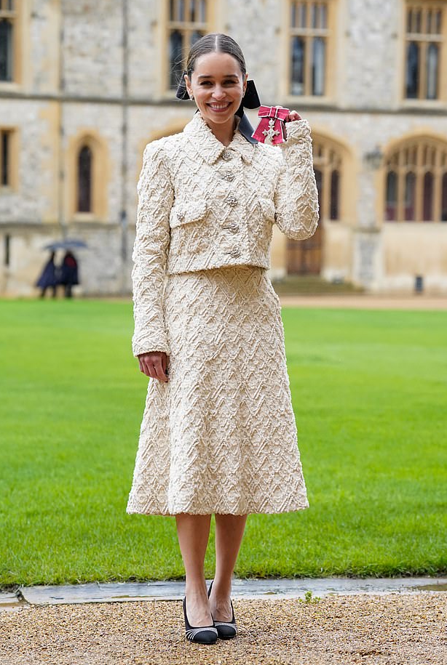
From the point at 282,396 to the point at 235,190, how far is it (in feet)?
2.30

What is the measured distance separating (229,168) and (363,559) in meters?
1.85

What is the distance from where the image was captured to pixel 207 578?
4.65 meters

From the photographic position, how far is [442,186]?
110ft

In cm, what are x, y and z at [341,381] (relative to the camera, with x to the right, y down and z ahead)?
(114, 48, 1126)

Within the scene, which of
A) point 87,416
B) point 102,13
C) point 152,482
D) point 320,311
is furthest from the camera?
point 102,13

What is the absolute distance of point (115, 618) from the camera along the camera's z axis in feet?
12.8

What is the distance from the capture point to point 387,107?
108 ft

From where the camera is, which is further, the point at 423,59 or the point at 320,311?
the point at 423,59

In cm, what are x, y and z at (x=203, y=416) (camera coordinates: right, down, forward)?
(-6, 27, 376)

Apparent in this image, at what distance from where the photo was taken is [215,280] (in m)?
3.86

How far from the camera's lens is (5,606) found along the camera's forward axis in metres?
4.14

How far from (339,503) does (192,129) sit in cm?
267

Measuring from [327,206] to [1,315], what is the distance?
49.0 feet

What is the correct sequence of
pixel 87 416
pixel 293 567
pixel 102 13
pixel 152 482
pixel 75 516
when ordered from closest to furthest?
1. pixel 152 482
2. pixel 293 567
3. pixel 75 516
4. pixel 87 416
5. pixel 102 13

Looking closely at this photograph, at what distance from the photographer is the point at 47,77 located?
102 ft

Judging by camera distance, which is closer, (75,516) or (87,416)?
(75,516)

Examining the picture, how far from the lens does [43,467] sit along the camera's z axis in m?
6.90

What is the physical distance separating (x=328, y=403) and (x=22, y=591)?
221 inches

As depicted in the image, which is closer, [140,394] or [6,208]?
[140,394]

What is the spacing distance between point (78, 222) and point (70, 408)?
22983mm

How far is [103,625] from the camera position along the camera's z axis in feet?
12.6

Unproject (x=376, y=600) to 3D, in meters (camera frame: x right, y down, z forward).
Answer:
(0.55, 0.96, 4.18)
